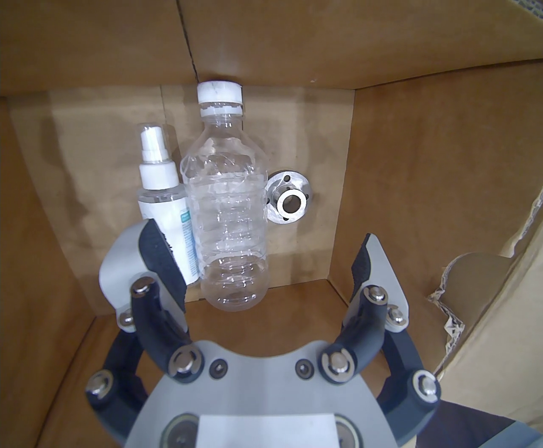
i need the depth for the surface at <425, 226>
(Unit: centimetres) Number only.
14.3
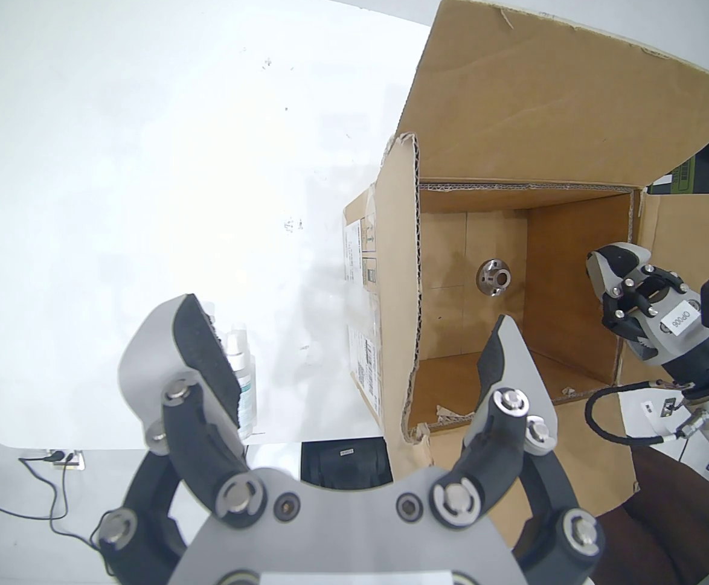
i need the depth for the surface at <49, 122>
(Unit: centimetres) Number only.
29.9
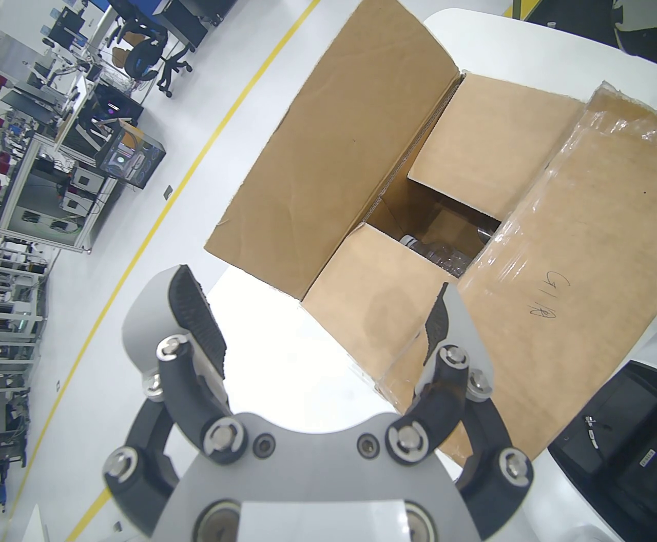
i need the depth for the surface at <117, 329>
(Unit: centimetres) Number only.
205.5
